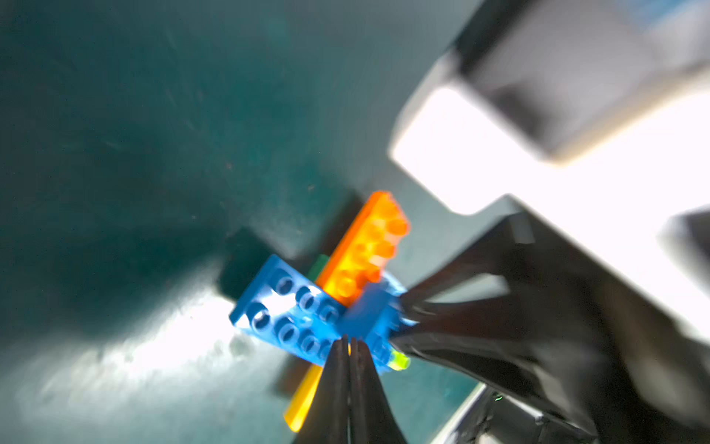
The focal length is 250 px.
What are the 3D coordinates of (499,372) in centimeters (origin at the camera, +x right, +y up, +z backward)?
(7.5, -7.5, -12.8)

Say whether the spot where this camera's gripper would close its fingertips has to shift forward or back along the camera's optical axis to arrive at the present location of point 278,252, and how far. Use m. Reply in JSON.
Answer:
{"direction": "forward", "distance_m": 0.034}

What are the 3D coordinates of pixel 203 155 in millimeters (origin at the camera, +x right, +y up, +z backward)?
(-61, 24, -102)

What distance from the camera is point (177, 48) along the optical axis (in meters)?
0.091

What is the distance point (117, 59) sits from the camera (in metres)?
0.082

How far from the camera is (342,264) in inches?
5.45

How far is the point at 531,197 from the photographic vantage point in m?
0.054

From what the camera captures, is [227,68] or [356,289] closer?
[227,68]

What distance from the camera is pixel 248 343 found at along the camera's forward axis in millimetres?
128

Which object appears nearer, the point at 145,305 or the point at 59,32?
the point at 59,32

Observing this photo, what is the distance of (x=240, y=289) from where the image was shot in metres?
0.120

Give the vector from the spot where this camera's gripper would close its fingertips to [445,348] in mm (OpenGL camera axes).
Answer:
(45, -10, -27)

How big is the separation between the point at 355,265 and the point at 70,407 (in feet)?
0.400

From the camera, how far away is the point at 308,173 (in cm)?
13.3

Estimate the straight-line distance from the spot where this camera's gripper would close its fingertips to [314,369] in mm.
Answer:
61

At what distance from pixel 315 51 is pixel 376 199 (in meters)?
0.080

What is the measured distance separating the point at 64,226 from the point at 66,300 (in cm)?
2.4

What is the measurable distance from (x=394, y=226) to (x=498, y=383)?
0.311 ft

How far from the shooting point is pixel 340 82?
0.137 m

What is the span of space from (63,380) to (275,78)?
13.4cm

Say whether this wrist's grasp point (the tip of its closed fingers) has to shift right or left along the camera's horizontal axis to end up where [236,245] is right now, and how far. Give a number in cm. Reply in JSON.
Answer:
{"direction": "left", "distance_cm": 5.4}

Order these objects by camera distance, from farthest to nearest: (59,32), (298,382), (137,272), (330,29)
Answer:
(298,382)
(330,29)
(137,272)
(59,32)

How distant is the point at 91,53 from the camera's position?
0.078 m

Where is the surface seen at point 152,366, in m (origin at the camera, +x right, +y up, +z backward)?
(-0.083, -0.058, -0.102)

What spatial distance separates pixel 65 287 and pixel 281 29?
124 millimetres

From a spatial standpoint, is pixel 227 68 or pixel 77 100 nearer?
pixel 77 100

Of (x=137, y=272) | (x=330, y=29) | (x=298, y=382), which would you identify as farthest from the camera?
(x=298, y=382)
